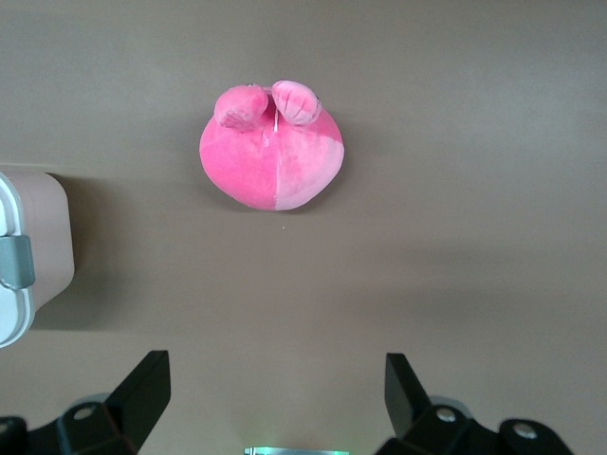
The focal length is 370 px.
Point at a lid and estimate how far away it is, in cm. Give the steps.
Location: (17, 279)
Edges: (17, 193), (17, 338)
Span in the image = 338 − 193 = 145 px
Actual span ≈ 18.6 cm
Distance from the camera = focal length × actual span / span in the image = 370 × 18.6 / 145 = 47.5 cm
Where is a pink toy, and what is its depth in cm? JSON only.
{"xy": [270, 142], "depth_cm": 41.6}
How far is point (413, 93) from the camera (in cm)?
54.2
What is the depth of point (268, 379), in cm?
63.3
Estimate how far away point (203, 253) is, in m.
0.59
